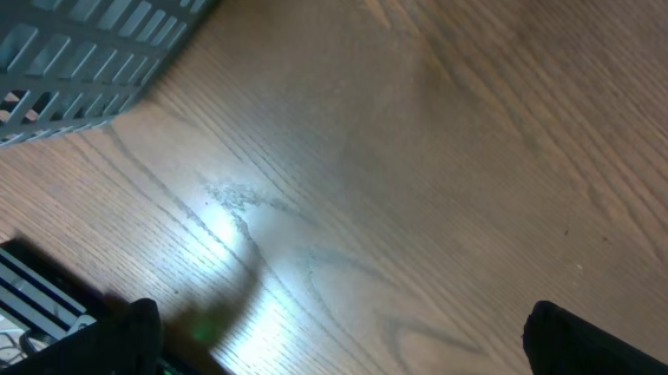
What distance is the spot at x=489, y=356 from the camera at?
~15.5 inches
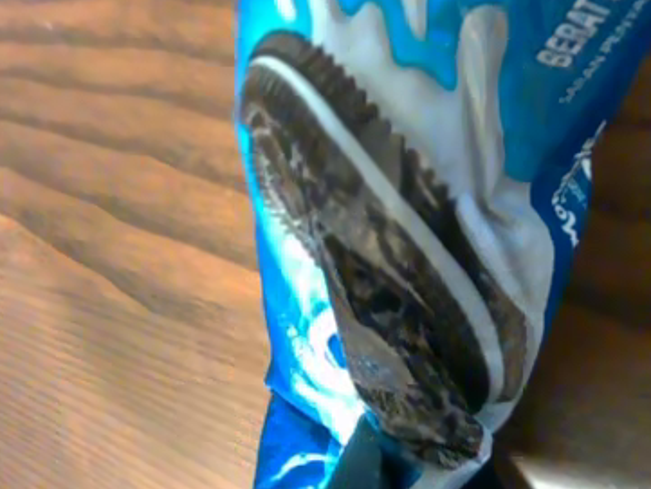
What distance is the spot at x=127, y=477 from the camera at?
~6.5 inches
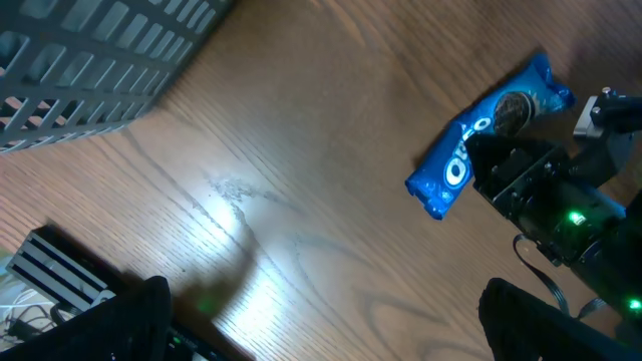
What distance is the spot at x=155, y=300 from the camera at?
~3.7 inches
